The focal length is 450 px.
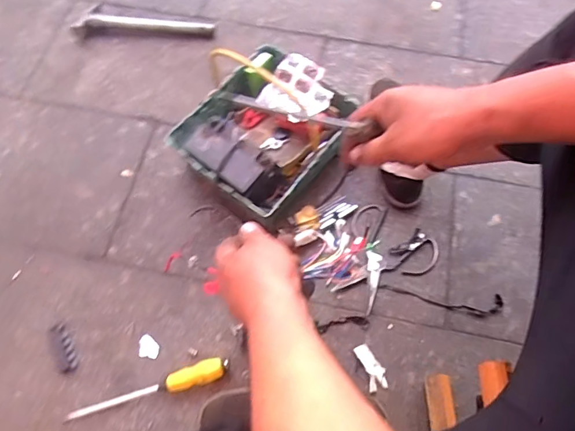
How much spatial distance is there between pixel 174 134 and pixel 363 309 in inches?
17.70

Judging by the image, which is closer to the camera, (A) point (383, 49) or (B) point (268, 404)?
(B) point (268, 404)

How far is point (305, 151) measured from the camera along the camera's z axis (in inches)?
31.42

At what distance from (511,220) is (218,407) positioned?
61.3 centimetres

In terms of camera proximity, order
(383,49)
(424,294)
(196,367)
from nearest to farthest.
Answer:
(196,367) < (424,294) < (383,49)

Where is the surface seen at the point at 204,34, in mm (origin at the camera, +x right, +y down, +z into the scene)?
(-189, -411, 1018)

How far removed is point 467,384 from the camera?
704 millimetres

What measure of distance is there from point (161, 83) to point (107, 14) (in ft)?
0.811

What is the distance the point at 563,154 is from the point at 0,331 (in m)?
0.839

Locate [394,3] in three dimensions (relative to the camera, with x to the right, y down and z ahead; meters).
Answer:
(0.257, -0.511, 1.078)

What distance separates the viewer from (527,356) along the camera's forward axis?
33.5 centimetres

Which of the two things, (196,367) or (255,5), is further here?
(255,5)

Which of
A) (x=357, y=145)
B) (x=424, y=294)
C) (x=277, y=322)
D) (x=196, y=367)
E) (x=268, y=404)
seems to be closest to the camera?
(x=268, y=404)

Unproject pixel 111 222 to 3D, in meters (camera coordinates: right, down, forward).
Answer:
(-0.323, 0.013, 0.824)

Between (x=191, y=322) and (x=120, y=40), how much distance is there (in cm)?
66.0

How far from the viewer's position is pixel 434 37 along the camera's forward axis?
1.040m

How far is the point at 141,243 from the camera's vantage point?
809 mm

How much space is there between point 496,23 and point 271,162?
2.314 ft

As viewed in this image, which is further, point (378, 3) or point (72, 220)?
point (378, 3)

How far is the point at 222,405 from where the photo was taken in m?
0.641

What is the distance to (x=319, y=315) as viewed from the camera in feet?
2.478

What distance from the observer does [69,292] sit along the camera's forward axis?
0.777 meters

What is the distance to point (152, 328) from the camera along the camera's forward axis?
75.1 centimetres
